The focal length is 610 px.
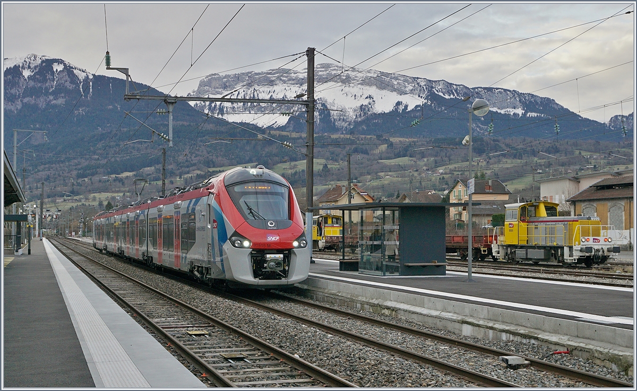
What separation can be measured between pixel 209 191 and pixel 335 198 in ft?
193

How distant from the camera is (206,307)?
50.3ft

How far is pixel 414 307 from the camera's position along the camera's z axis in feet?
44.4

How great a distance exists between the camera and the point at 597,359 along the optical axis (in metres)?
8.88

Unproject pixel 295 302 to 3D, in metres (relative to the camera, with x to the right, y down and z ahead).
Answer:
(-0.63, 2.92, 16.75)

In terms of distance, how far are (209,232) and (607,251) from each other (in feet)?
62.8

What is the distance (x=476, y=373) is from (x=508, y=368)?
3.22 feet

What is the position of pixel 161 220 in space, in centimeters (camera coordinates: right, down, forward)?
(-656, 104, 2548)

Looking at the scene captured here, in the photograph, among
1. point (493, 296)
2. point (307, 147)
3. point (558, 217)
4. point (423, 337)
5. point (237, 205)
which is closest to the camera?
point (423, 337)

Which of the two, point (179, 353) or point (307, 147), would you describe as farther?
point (307, 147)

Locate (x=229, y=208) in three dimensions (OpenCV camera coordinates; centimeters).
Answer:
(-247, 35, 1684)

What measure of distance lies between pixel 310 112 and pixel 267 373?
1708 cm

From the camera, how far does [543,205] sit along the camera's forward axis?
101 ft

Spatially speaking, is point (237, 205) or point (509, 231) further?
point (509, 231)

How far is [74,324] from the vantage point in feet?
38.4

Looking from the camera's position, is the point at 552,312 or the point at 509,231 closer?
the point at 552,312

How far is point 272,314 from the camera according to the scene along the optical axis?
45.8 ft

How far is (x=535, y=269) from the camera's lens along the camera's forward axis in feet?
87.1

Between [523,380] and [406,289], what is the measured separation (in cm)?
732

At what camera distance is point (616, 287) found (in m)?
17.8

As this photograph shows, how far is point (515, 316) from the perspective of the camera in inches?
429

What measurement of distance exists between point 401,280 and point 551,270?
10.4 metres

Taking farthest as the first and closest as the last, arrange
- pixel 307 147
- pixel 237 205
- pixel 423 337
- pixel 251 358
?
pixel 307 147 > pixel 237 205 > pixel 423 337 > pixel 251 358
